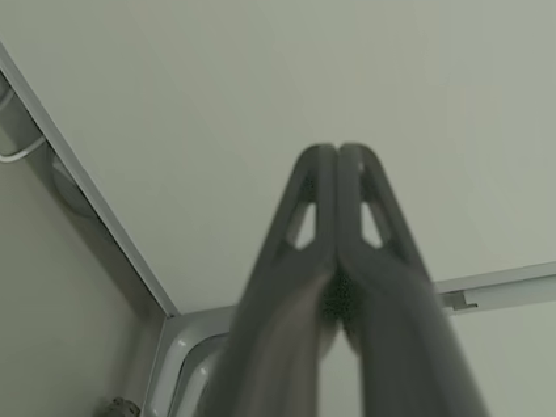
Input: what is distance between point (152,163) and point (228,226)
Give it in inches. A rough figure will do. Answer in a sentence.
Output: Taking depth into account, point (152,163) and point (228,226) are 5 inches apart.
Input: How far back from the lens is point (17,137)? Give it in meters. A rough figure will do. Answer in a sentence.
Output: The estimated depth of point (17,137) from the camera is 0.85 meters.
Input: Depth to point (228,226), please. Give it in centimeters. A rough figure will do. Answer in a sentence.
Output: Measured from the camera, point (228,226) is 88 centimeters away.
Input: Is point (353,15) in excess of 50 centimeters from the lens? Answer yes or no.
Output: yes
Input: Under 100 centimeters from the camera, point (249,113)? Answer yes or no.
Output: yes
